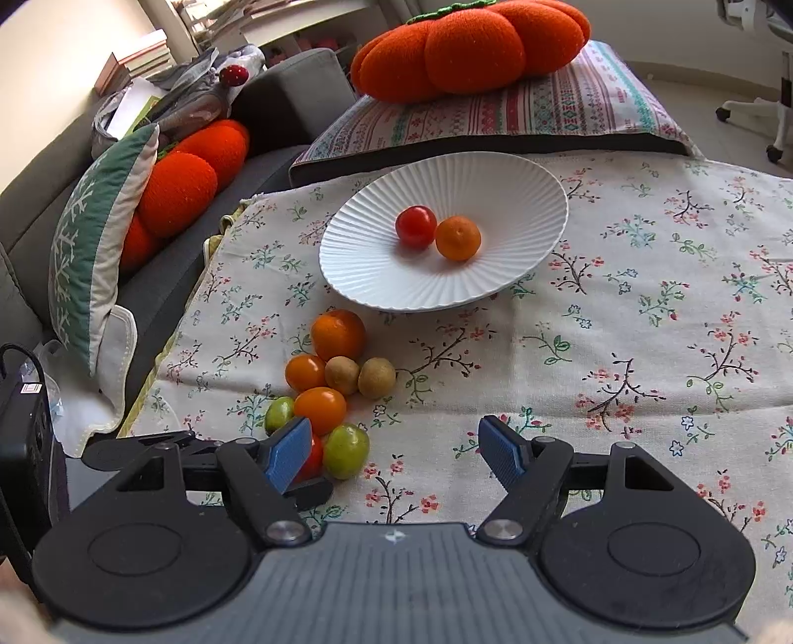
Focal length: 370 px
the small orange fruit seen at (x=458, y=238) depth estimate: 28.1 cm
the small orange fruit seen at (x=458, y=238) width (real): 3.7 cm
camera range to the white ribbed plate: 29.8 cm
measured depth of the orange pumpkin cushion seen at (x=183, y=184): 46.4 cm
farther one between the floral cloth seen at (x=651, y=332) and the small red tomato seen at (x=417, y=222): the small red tomato
